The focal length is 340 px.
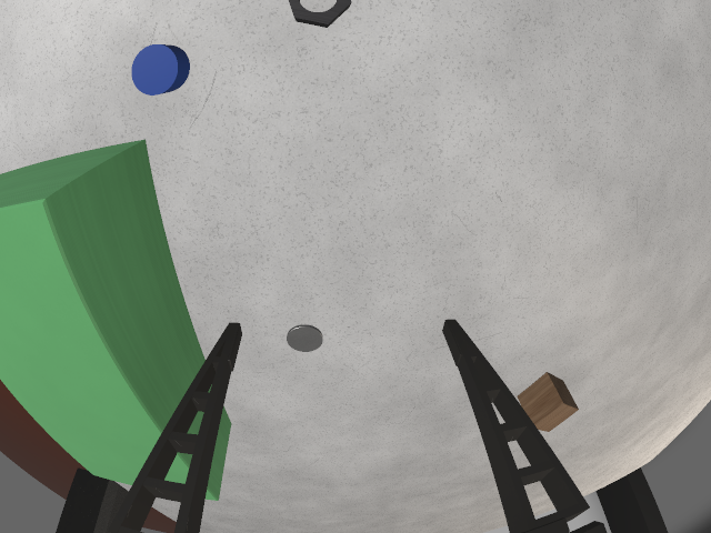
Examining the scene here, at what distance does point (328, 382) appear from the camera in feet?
0.65

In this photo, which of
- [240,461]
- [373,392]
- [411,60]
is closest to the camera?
[411,60]

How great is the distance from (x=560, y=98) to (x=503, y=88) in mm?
30

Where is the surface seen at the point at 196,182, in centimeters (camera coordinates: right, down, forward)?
(-6.4, -3.4, 12.4)

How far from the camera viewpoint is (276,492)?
12.20 inches

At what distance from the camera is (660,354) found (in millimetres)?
249

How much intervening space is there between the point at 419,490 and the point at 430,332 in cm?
27.7

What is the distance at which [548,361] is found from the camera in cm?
21.3

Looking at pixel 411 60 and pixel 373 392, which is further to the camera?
pixel 373 392

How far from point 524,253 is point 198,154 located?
0.16m

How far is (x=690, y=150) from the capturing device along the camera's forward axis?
0.13 metres

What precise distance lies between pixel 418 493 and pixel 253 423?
0.25 metres

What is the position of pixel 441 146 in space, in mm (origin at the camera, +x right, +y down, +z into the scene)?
(35, -48, 126)

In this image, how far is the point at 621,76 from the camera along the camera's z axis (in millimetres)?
108

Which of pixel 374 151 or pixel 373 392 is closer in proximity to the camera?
pixel 374 151

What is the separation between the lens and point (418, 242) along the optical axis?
14.9 cm

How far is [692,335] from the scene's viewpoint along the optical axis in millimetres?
247
